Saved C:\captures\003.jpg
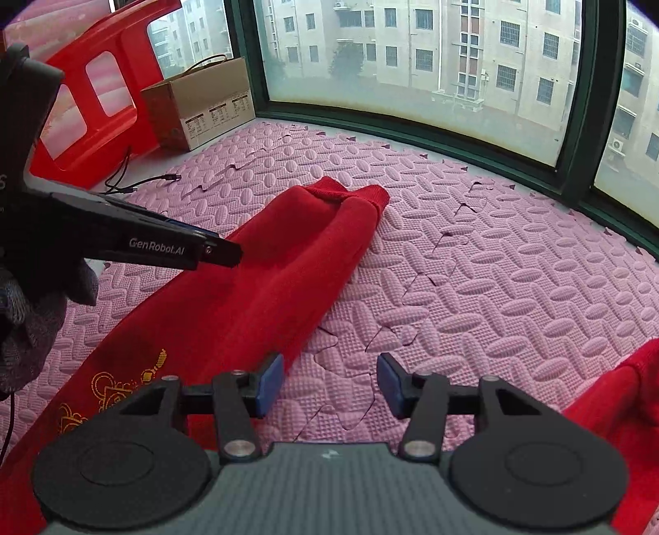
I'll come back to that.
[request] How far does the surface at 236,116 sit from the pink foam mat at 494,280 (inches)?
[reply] ~21.4 inches
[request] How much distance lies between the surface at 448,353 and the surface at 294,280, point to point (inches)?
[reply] ~4.2 inches
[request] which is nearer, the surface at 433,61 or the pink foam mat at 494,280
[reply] The pink foam mat at 494,280
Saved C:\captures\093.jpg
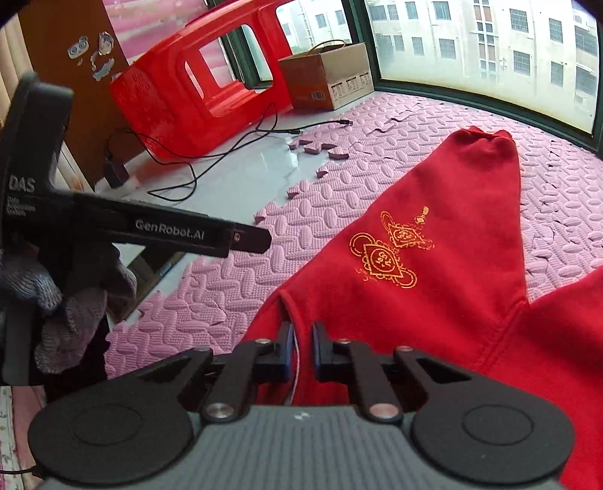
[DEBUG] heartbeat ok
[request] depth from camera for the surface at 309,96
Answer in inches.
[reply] ~23.0 inches
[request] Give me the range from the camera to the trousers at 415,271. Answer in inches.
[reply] ~8.2 inches
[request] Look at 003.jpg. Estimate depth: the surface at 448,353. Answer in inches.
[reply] ~7.0 inches
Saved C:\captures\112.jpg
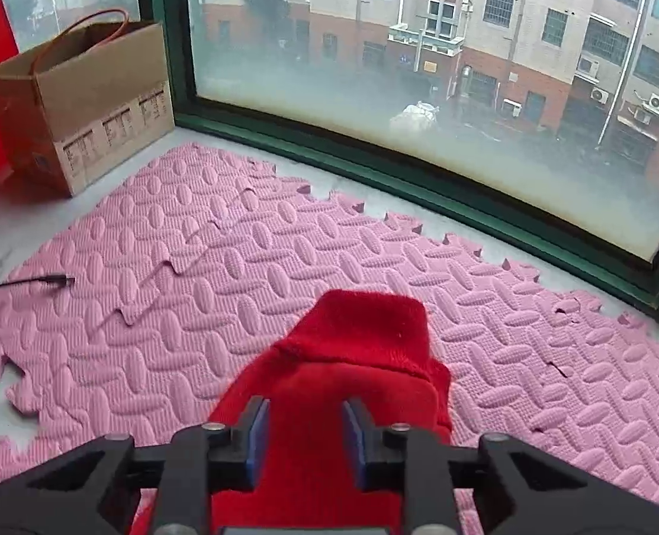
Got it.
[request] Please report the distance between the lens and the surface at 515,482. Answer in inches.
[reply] ~2.6 inches
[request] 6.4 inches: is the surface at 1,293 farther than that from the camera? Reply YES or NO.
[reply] YES
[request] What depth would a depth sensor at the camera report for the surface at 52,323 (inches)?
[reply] ~10.7 inches
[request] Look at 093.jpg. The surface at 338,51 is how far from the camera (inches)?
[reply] ~19.3 inches
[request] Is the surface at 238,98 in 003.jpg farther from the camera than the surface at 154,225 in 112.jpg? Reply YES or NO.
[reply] YES
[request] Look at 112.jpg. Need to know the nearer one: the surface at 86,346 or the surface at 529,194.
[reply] The surface at 86,346
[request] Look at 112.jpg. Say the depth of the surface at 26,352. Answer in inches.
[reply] ~9.9 inches
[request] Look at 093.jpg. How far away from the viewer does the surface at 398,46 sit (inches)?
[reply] ~20.1 inches
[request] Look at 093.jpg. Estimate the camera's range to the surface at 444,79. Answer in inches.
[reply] ~19.3 inches
